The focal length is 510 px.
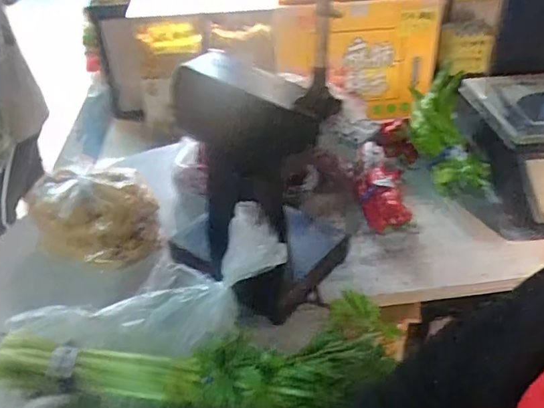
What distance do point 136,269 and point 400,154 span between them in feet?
2.088

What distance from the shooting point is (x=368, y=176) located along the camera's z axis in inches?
42.99

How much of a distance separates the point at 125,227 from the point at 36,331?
320mm

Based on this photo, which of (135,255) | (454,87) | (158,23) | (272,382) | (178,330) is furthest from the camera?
(158,23)

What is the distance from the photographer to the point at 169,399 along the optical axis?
62.8 centimetres

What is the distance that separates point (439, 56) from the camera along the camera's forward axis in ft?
8.872

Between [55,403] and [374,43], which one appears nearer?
[55,403]

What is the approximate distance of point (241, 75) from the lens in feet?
2.482

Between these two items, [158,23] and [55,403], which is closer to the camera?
[55,403]

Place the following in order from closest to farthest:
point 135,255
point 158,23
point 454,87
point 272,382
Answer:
1. point 272,382
2. point 135,255
3. point 454,87
4. point 158,23

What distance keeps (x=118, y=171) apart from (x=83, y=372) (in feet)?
1.565

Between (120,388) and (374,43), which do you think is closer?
(120,388)

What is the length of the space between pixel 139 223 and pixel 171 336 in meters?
0.330

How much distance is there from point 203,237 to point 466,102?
2.175ft

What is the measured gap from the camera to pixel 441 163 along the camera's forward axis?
1054mm

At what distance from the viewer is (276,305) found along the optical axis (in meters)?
0.863

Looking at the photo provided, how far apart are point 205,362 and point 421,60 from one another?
238.0 cm

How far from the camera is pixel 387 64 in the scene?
8.812ft

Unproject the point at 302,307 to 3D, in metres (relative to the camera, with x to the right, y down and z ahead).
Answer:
(0.052, 0.174, 0.861)

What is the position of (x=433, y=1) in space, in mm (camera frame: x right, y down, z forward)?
(712, -894, 2254)

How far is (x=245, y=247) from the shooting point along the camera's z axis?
64.3 cm

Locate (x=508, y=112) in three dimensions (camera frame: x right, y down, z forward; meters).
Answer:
(0.472, -0.184, 1.017)

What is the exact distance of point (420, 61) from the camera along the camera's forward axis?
104.72 inches
